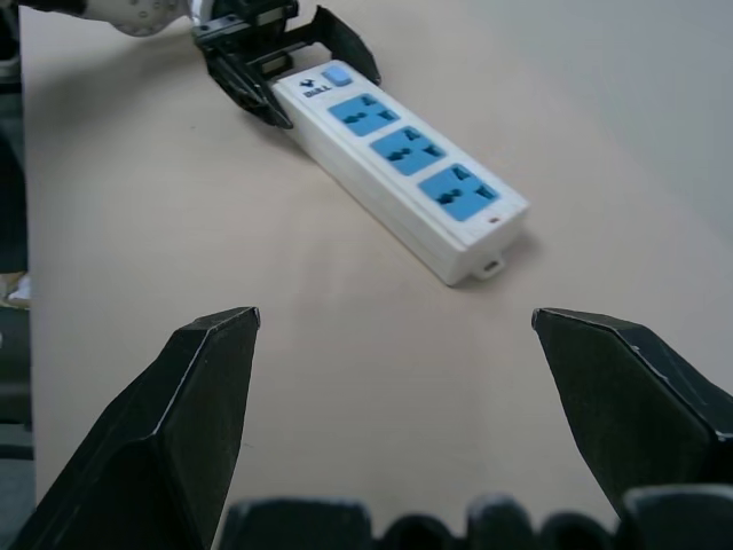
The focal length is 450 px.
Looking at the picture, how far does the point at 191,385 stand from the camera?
65mm

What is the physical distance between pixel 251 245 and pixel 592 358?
21.3cm

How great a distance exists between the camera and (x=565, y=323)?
0.295 feet

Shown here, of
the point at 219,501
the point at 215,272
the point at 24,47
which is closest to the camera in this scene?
the point at 219,501

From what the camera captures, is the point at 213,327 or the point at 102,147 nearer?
the point at 213,327

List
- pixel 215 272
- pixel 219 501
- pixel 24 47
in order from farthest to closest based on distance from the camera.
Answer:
1. pixel 24 47
2. pixel 215 272
3. pixel 219 501

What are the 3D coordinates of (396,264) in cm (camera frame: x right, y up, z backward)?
(2.1, 0.6, -26.3)

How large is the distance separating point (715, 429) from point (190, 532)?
7.2 centimetres

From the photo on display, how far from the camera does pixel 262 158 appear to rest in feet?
1.001

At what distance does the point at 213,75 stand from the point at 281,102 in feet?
0.186

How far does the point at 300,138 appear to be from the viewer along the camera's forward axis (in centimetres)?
30.6

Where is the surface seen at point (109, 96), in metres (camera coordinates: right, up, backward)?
(-0.188, 0.133, -0.336)

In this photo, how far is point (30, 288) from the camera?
243 mm

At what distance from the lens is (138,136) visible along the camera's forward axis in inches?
12.27

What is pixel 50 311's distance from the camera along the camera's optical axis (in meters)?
0.232

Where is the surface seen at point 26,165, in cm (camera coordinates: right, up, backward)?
(-21.7, 7.1, -29.2)

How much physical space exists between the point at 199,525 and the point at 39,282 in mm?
233

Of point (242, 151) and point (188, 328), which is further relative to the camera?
point (242, 151)

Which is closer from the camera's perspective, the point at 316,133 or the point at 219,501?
the point at 219,501

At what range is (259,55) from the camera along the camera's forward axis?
1.038 feet

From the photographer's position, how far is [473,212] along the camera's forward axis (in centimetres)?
24.4

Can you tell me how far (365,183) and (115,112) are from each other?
199 millimetres
